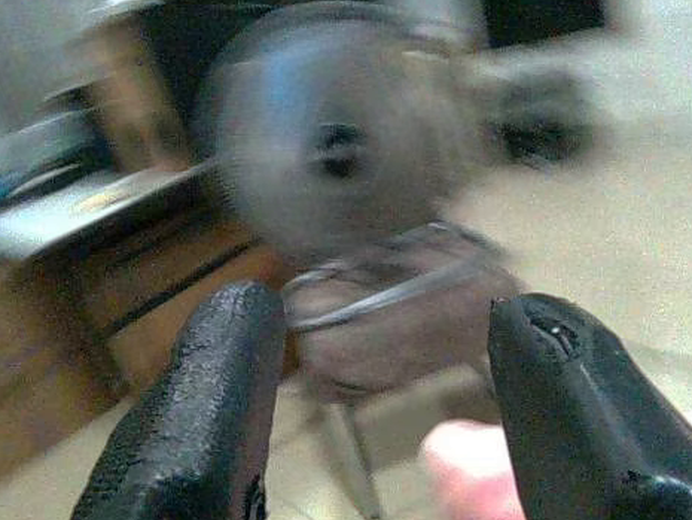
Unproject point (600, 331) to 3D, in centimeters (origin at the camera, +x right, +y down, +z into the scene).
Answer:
(3.4, 1.0, 8.1)

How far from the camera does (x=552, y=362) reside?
0.248ft

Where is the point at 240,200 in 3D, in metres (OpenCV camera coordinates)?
(-0.185, -0.103, 1.053)

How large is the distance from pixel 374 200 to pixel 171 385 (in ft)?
3.12

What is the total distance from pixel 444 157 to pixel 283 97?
0.959 feet

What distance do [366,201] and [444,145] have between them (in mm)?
172

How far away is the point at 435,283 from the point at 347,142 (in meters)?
0.28

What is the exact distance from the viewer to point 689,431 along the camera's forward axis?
0.07m

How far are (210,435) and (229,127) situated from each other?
3.218 feet

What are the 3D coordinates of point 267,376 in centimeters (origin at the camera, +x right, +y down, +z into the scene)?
(-1.0, 1.5, 7.9)

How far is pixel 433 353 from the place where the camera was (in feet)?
3.23

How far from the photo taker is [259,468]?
0.239ft

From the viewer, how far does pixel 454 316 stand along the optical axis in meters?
0.98

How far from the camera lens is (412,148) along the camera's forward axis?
1.01 metres

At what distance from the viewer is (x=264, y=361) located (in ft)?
0.26

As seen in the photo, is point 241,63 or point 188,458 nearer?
point 188,458

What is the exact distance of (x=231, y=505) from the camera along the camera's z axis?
6.1 centimetres

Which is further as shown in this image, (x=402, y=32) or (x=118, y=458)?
(x=402, y=32)

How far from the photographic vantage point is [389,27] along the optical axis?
100.1 cm

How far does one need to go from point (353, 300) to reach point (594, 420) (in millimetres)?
1012

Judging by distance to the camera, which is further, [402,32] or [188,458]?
[402,32]
